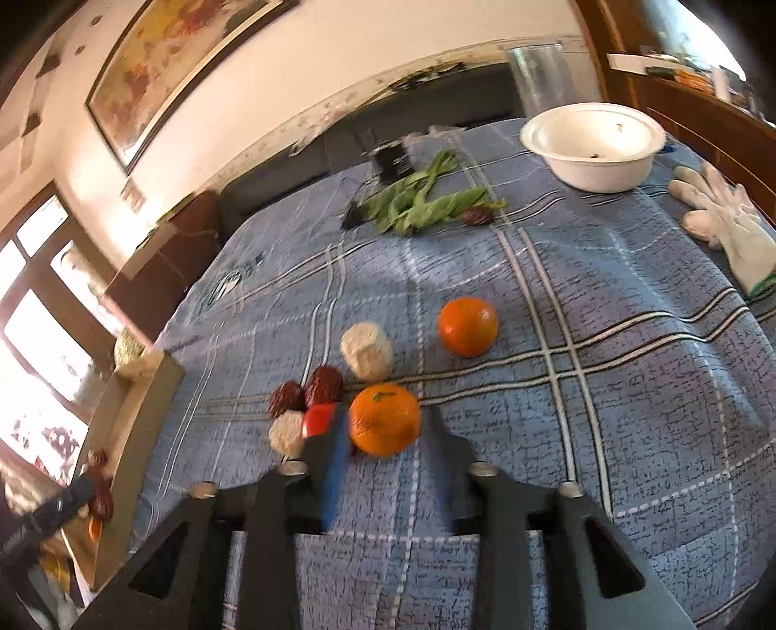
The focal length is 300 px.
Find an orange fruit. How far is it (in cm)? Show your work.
Location: (467, 320)
Endpoints: (438, 327), (498, 327)
Size in pixels = 498 − 438 = 60 px
Physical size ≈ 3.2 cm
Depth = focal length × physical size ÷ size in pixels = 300 × 3.2 ÷ 60 = 16.0 cm
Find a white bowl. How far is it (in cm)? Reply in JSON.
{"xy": [596, 147], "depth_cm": 20.7}
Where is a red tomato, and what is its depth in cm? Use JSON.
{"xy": [316, 420], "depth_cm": 14.5}
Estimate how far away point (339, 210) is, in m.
0.401
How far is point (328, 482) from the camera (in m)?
0.074
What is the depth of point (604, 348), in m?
0.120
